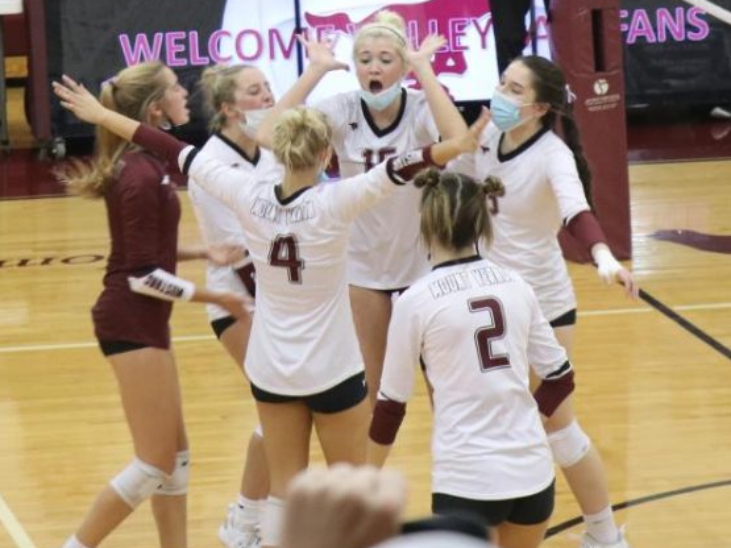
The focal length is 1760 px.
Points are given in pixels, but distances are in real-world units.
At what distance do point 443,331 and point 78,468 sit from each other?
9.36 feet

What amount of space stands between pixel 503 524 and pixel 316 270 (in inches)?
41.1

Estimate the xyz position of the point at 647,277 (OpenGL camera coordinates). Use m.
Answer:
(1.65, -0.02, -10.27)

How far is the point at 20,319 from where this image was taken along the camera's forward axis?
9.69m

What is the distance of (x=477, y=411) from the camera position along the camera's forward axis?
4.91 metres

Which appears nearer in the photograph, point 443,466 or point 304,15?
point 443,466

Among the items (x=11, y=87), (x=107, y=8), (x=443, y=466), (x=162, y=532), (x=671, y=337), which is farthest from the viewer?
(x=11, y=87)

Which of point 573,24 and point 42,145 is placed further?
point 42,145

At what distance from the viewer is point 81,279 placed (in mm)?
10434

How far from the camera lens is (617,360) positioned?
28.5 feet

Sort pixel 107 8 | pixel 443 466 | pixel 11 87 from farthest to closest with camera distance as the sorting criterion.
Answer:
pixel 11 87, pixel 107 8, pixel 443 466

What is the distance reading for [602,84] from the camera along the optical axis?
10610 millimetres

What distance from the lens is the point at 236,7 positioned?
1393 cm

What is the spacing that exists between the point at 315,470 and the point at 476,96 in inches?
496

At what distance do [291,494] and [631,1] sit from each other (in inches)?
528

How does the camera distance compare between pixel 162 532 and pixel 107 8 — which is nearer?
pixel 162 532

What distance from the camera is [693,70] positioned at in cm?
1450

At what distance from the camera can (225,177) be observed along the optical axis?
5685 millimetres

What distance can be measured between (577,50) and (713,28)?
167 inches

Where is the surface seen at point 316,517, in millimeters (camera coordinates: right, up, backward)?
(-37, -185, -1339)

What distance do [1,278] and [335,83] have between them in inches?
158

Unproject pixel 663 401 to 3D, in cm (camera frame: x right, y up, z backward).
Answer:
(135, -58, -798)

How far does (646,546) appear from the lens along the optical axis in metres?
6.28
